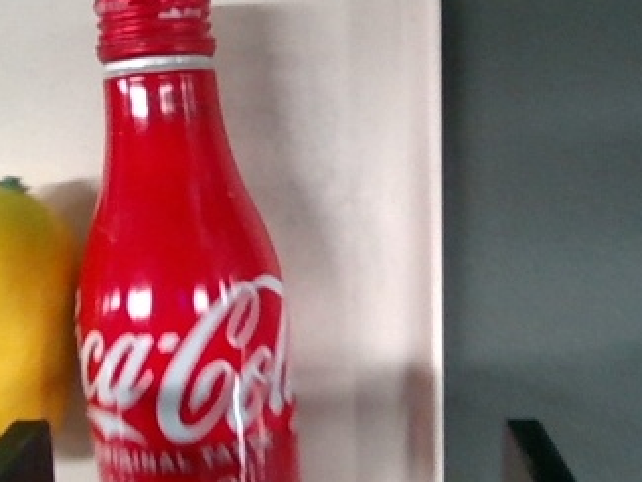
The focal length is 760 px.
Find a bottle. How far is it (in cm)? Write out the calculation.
Pixel: (182, 328)
Opposite edges: (78, 329), (284, 308)
Size in pixels = √((284 − 78)² + (329 − 308)²) = 207 px
Real size ≈ 4.6 cm
Distance = focal length × real size ÷ size in pixels = 760 × 4.6 ÷ 207 = 16.9 cm
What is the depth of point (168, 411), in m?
0.157
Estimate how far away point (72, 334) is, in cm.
19.3
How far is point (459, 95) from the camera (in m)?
0.213
